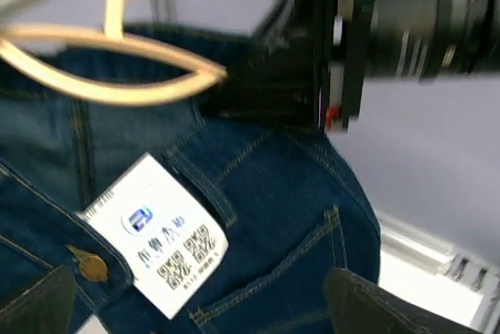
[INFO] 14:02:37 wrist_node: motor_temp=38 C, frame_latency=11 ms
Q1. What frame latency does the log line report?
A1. 11 ms

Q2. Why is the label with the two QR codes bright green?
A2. The label with the QR codes is actually white, not green.

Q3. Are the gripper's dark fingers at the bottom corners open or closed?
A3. The gripper is open, with its fingers spread wide apart.

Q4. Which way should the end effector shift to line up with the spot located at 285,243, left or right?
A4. right

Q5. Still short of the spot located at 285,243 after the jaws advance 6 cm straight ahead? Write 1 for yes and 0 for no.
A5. 1

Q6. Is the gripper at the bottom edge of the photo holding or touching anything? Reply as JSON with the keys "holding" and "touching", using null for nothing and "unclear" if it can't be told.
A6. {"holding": null, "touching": "unclear"}

